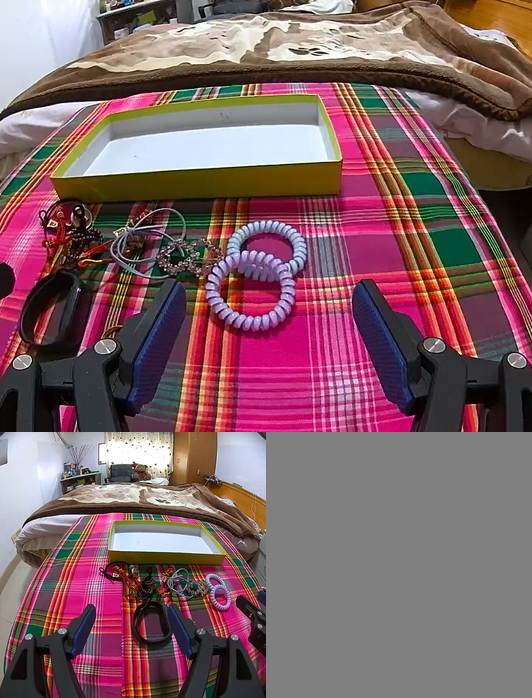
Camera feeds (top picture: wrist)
Q: How far away from the viewer does the plaid cloth at [331, 313] sit?
A: 17.6 centimetres
Q: Need depth of the empty yellow-green box at [194, 185] from the camera.
A: 24.9 centimetres
Q: Distance of pixel [206, 407] from the lens?
A: 13.6 centimetres
Q: How far away does pixel [176, 252] sit from the point where this was shot?
A: 20.7 centimetres
Q: Does the camera see pixel [306, 6] at a greater distance than pixel [227, 80]? Yes or no?
A: Yes
